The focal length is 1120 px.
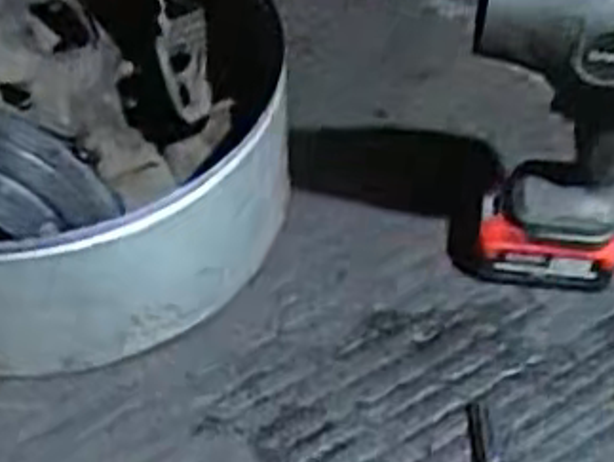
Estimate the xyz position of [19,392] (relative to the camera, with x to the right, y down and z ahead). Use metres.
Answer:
(-0.220, 0.124, 0.850)

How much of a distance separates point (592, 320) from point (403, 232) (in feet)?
0.619

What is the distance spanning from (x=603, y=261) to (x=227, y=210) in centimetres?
30.2

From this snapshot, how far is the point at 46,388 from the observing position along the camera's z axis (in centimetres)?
84.7

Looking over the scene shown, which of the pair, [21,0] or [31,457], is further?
[21,0]

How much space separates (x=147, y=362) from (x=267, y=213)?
16.9cm

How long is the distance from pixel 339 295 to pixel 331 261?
1.73 inches

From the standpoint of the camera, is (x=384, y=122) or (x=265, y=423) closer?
(x=265, y=423)

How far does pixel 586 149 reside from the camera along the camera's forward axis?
0.853m

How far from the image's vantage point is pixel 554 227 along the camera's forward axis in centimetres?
88.7

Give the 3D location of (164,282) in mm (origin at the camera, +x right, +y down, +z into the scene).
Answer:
(-108, 39, 843)

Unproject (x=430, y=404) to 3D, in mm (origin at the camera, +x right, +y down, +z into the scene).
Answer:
(95, 133, 858)

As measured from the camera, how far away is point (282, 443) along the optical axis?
0.829 metres

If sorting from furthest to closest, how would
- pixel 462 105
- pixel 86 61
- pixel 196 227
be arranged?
pixel 462 105
pixel 86 61
pixel 196 227

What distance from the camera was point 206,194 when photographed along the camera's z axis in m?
0.802

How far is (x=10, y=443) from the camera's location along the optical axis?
839mm

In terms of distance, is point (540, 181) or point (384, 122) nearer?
point (540, 181)

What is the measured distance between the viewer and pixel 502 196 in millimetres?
915

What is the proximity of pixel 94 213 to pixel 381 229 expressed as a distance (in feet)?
1.029

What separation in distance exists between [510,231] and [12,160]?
1.278 ft

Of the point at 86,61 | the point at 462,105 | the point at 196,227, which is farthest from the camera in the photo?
the point at 462,105

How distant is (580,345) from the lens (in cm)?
88.4

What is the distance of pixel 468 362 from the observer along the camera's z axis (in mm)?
878
